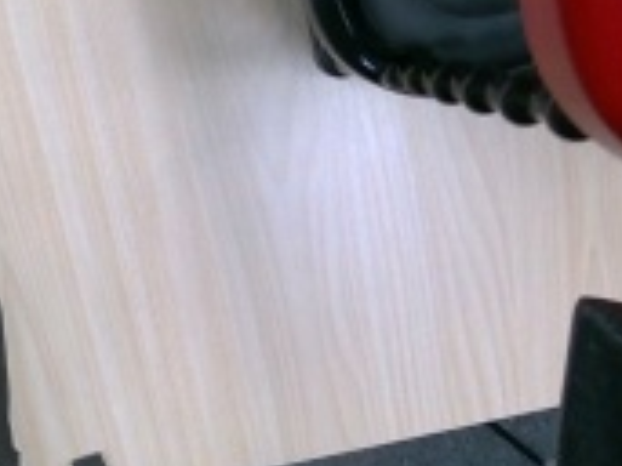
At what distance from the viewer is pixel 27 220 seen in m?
0.450

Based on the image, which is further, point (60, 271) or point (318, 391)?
point (318, 391)

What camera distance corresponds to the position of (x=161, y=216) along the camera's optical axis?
464 millimetres

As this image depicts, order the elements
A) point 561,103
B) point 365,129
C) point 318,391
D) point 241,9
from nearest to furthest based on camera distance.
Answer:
point 561,103
point 241,9
point 365,129
point 318,391

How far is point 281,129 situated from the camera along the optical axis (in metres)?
0.465

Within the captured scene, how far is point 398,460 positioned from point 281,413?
32.20 inches

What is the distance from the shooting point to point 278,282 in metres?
0.489

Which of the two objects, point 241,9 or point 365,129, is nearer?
point 241,9

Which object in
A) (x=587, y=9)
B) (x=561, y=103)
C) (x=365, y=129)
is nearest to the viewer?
(x=587, y=9)

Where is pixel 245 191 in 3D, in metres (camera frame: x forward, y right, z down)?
(0.470, -0.040, -0.024)

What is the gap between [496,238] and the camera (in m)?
0.509

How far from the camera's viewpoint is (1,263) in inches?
17.83

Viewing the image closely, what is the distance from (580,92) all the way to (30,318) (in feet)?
1.249

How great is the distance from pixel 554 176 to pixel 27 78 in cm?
31.7

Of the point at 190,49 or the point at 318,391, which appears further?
the point at 318,391

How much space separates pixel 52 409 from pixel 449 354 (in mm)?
259

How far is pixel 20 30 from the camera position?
42.3cm

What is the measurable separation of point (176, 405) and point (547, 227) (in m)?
0.259

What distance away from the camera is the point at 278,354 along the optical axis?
502 millimetres

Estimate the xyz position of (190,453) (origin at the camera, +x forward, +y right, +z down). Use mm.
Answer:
(510, -80, 146)

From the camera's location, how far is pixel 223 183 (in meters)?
0.467

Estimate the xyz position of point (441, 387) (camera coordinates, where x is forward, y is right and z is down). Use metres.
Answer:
(0.532, 0.085, 0.103)
